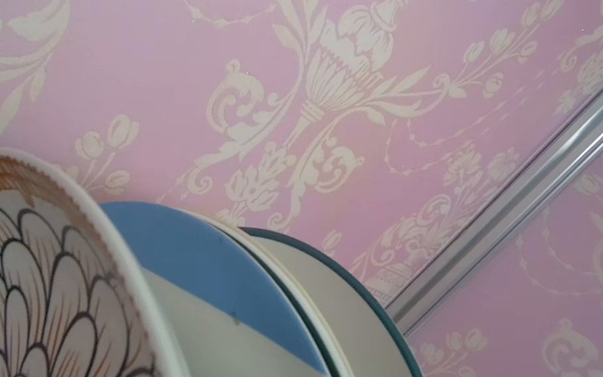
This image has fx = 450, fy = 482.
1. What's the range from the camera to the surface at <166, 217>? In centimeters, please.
about 16.3 centimeters
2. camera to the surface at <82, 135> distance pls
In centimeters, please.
about 27.5 centimeters
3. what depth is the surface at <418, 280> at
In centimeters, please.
about 61.4 centimeters
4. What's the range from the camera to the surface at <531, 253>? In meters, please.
about 0.590 meters
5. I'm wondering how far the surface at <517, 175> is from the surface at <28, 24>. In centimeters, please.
about 54.4 centimeters
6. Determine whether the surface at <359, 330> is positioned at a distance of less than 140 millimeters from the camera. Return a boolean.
false
